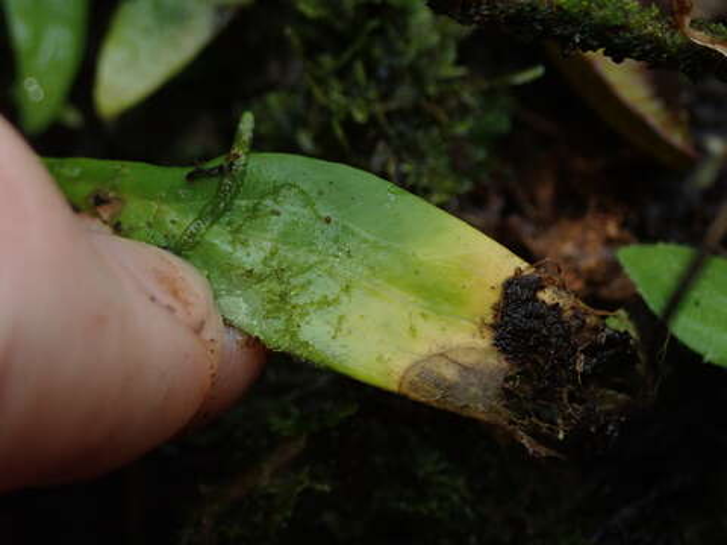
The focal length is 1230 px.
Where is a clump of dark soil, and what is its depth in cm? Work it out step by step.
Position in the image: (564, 367)
Endpoints: (517, 274), (605, 447)
Size in the image = √((605 - 517)² + (447 - 274)²) = 194 px
Actual size ≈ 1.6 cm
Depth = focal length · actual size / size in the image = 1230 · 1.6 / 194 = 10.1 cm
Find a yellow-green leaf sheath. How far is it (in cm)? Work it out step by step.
Position in the image: (374, 286)
Endpoints: (52, 159), (620, 400)
Size in the image = √((620 - 52)² + (400 - 159)²) = 617 px
Actual size ≈ 5.2 cm
Depth = focal length · actual size / size in the image = 1230 · 5.2 / 617 = 10.4 cm
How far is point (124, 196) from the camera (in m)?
0.11
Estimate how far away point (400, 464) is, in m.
0.12
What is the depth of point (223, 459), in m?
0.13
